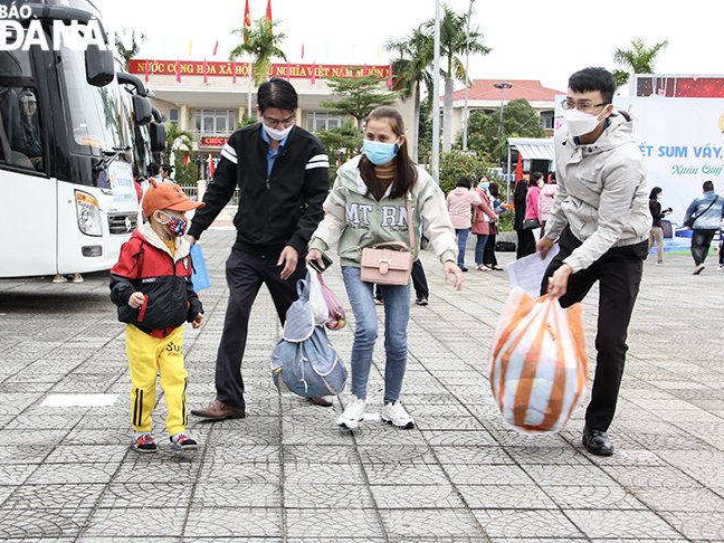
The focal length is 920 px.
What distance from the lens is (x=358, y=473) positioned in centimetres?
438

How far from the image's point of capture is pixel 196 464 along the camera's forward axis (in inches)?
177

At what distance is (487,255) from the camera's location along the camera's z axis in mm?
18244

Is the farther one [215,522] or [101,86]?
[101,86]

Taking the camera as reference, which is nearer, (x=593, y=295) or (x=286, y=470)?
(x=286, y=470)

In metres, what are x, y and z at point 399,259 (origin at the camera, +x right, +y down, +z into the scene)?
(0.20, -0.06, 5.02)

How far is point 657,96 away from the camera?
22826mm

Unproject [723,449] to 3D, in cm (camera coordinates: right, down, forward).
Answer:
(197, 97, 500)

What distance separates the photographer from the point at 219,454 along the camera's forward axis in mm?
4670

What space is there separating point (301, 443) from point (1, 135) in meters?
6.72

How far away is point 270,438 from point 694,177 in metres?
20.1

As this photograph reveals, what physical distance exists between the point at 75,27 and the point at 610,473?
798 cm

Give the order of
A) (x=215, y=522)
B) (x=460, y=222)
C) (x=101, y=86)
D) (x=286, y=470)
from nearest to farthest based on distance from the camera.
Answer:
1. (x=215, y=522)
2. (x=286, y=470)
3. (x=101, y=86)
4. (x=460, y=222)

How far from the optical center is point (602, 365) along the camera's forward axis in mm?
4852

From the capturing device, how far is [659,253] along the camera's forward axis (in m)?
21.0

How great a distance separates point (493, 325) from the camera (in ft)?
32.5

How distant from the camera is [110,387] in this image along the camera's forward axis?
6.22 m

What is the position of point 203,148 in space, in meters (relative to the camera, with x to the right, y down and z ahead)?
(-12.96, -10.12, 75.09)

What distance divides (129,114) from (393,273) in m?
9.41

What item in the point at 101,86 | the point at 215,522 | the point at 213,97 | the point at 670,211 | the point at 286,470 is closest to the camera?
the point at 215,522

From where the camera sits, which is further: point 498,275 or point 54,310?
point 498,275

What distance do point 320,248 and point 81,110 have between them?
632 centimetres

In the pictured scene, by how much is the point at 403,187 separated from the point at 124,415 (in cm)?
214
